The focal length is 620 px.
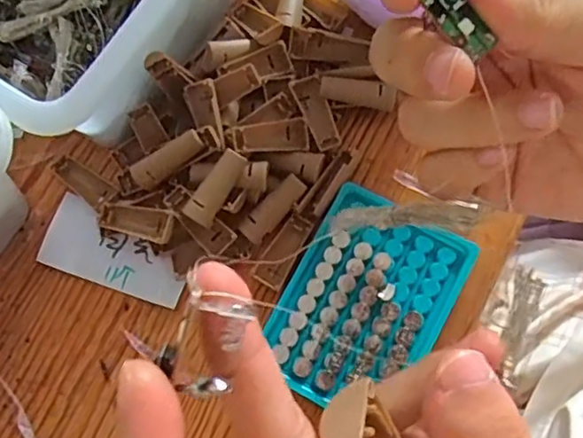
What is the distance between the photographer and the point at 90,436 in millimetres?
386

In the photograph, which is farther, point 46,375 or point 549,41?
point 46,375

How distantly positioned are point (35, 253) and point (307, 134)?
0.20 metres

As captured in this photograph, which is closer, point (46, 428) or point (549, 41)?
point (549, 41)

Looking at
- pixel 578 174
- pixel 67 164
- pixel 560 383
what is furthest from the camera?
pixel 67 164

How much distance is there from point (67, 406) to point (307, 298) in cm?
16.4

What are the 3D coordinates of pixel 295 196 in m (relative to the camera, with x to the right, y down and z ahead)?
(0.003, -0.014, 0.399)

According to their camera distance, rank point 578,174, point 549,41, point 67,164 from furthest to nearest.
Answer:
point 67,164
point 578,174
point 549,41

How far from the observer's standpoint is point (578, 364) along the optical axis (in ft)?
1.22

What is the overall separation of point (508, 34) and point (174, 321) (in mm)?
301

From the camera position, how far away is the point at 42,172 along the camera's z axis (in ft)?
1.40

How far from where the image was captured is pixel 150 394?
11.7 centimetres

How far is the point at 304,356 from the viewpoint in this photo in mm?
379

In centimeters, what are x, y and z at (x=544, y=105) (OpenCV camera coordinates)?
(6.4, -2.9, 15.9)

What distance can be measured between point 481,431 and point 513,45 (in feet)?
0.30

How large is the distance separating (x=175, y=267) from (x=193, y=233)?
24mm

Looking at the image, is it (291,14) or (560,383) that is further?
(291,14)

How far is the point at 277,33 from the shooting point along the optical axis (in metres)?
0.42

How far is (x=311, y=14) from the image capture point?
45.0 cm

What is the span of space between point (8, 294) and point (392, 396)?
32.8 centimetres

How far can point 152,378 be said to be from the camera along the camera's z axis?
0.12m

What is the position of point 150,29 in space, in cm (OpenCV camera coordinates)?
(-8.9, -11.9, 39.2)

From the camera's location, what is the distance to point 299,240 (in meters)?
0.41
